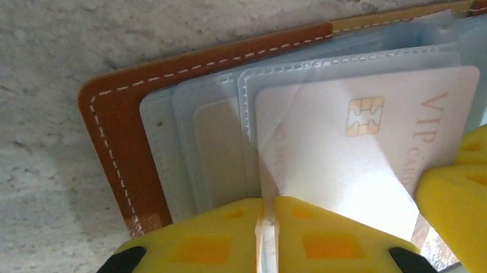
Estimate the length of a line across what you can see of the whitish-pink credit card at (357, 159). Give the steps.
Physical size: about 5.4 cm
Edges: (265, 167), (457, 151)
Size in the image = sqrt((457 - 265)^2 + (167 - 151)^2) = 193 px
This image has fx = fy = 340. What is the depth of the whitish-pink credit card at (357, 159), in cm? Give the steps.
Depth = focal length * physical size / size in the image = 340 * 5.4 / 193 = 9.5 cm
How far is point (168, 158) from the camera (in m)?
0.08
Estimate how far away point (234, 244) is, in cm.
6.5
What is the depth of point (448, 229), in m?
0.09
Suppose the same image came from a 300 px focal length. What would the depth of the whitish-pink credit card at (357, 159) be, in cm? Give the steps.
Depth = focal length * physical size / size in the image = 300 * 5.4 / 193 = 8.4 cm
